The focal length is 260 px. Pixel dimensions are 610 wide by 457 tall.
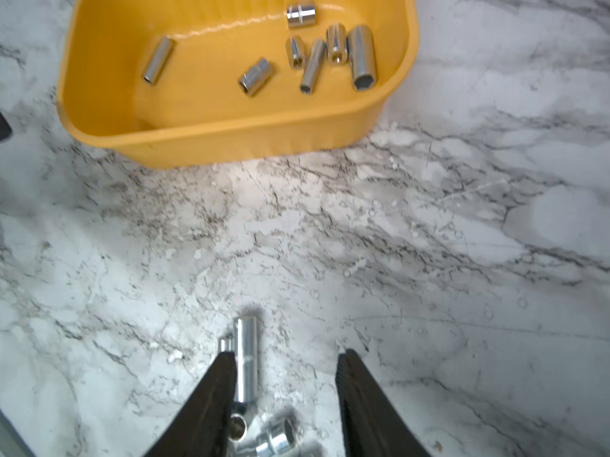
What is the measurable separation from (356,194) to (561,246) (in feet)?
0.448

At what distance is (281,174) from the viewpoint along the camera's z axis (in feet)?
0.692

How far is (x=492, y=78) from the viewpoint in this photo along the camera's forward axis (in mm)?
215

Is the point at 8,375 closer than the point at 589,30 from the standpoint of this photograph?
Yes

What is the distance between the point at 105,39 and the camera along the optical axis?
7.94 inches

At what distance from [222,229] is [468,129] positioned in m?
0.207

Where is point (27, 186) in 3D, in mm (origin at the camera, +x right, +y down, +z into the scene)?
(-272, -38, 229)

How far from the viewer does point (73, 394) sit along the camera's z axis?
0.185m

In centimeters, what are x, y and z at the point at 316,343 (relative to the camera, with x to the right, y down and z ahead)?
(0.7, 7.4, 18.2)

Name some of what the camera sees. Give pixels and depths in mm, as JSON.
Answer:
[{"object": "storage box", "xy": [246, 138], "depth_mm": 167}, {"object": "desktop", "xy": [445, 237], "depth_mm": 191}, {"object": "loose sockets", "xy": [246, 357], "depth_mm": 169}]

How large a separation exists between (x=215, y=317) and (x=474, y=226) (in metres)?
0.197

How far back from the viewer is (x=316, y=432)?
0.170 meters

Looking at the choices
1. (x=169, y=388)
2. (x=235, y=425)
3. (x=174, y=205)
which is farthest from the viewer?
(x=174, y=205)

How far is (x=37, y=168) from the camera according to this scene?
0.232 meters

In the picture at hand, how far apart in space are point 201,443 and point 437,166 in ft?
0.690

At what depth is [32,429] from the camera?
181 millimetres

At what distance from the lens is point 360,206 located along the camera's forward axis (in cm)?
20.0

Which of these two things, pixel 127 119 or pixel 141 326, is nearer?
pixel 141 326
